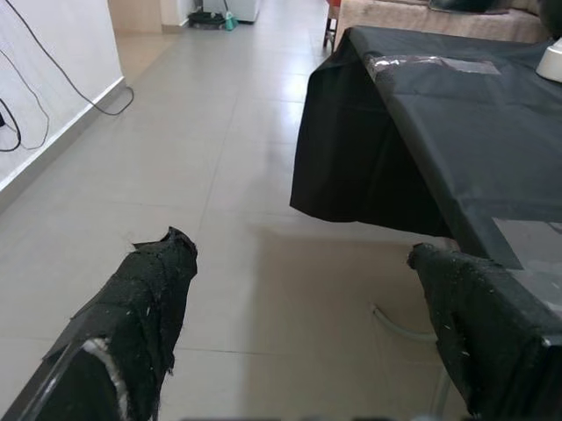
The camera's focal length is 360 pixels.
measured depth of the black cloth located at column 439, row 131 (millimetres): 370
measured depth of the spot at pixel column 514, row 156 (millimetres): 342
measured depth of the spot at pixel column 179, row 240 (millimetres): 94
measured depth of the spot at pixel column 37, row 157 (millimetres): 1290
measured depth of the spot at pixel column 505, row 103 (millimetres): 447
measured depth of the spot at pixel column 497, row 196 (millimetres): 286
